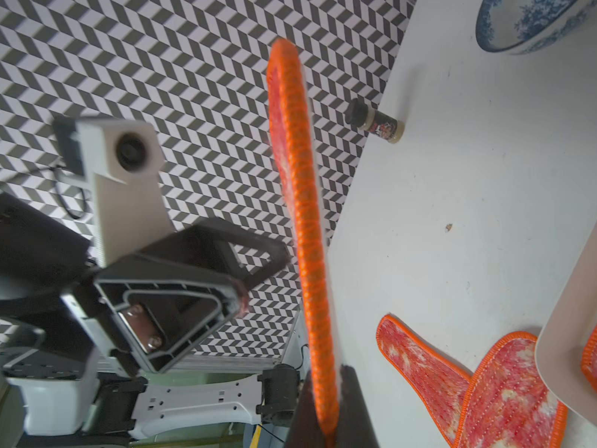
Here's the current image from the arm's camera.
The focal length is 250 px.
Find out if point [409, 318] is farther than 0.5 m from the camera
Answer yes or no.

No

